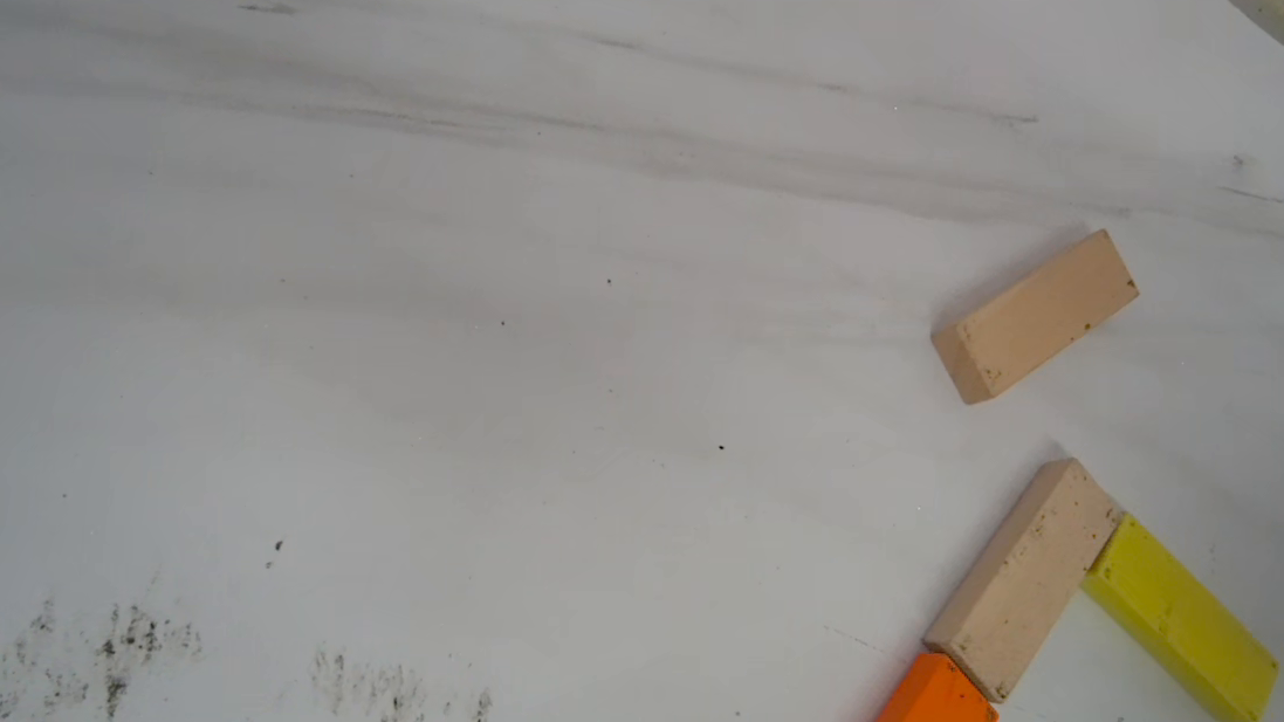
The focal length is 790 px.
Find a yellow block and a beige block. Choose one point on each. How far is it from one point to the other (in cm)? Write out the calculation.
Yellow block: pixel (1139, 583), depth ≈ 29.1 cm
Beige block: pixel (998, 617), depth ≈ 27.1 cm
Difference in the image plane ≈ 6.3 cm
Depth difference = 29.1 − 27.1 = 2.0 cm
Total distance = √(difference in the image plane² + depth difference²) = √(6.3² + 2.0²) = 6.6 cm
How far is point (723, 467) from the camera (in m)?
0.268
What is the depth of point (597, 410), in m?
0.259
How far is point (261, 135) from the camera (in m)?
0.242
